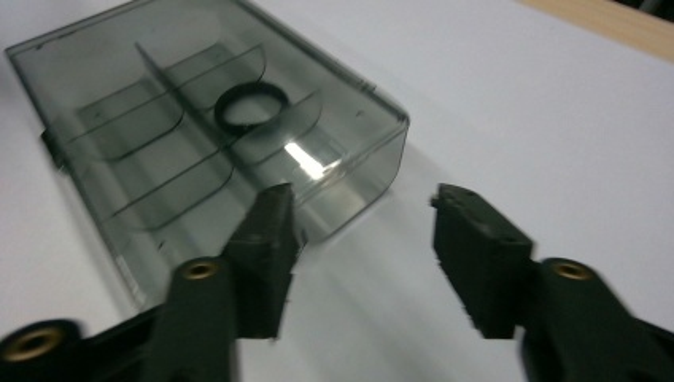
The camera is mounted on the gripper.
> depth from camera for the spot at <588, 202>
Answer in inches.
6.9 in
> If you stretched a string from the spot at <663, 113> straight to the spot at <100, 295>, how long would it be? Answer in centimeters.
32.1 cm
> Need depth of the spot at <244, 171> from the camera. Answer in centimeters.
19.3 cm
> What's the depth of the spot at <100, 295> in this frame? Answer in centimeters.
15.8 cm
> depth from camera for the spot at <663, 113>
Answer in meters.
0.205 m
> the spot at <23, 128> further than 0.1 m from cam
Yes
